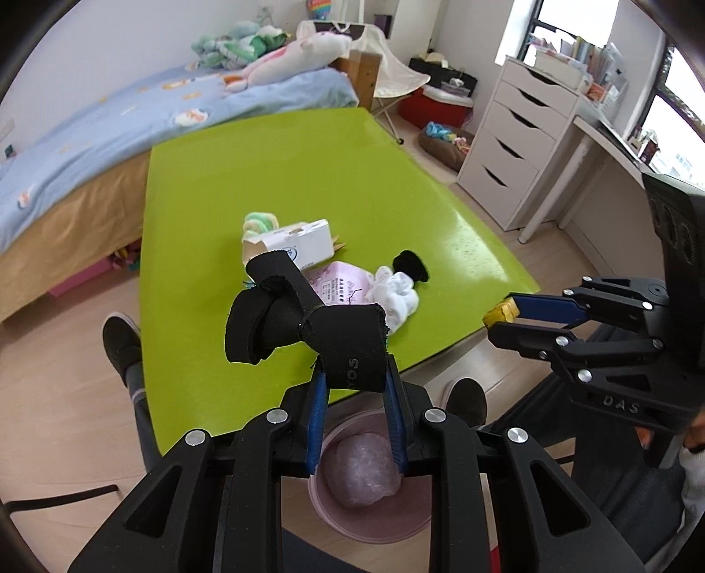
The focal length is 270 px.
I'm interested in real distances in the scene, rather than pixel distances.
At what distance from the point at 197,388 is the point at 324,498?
0.28 metres

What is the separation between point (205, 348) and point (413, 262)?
206 mm

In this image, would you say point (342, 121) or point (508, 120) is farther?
point (508, 120)

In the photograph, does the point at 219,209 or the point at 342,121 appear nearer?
the point at 219,209

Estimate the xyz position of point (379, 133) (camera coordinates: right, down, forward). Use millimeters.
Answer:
(48, -339, 483)

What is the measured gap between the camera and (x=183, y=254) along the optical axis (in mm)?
254

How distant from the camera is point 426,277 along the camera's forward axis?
0.858 feet

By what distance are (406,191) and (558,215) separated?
133.5 cm

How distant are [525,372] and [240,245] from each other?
79.2 centimetres

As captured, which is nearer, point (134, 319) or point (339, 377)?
point (339, 377)

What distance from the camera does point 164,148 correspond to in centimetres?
38.0

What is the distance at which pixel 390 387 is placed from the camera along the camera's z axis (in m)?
0.09

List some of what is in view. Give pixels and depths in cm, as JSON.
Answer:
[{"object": "pink bin", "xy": [366, 481], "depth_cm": 45.9}, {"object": "knotted black strap", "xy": [300, 318], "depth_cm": 11.6}]

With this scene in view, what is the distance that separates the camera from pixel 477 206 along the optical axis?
1.07m

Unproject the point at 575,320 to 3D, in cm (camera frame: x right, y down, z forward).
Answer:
(14.4, 1.5, 13.4)

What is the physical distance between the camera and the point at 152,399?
0.18m

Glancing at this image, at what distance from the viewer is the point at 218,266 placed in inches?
9.93

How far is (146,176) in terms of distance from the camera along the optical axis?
17.13 inches
